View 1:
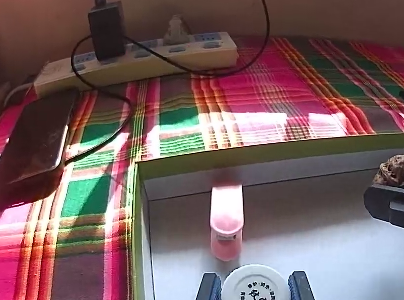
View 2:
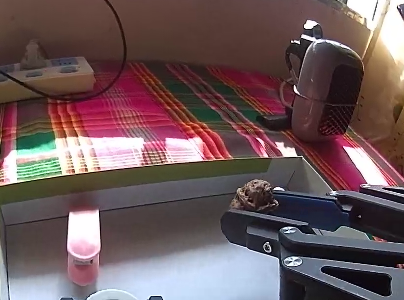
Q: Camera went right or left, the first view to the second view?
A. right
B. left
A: A
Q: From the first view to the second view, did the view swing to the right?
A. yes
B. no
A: A
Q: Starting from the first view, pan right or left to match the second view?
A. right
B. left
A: A
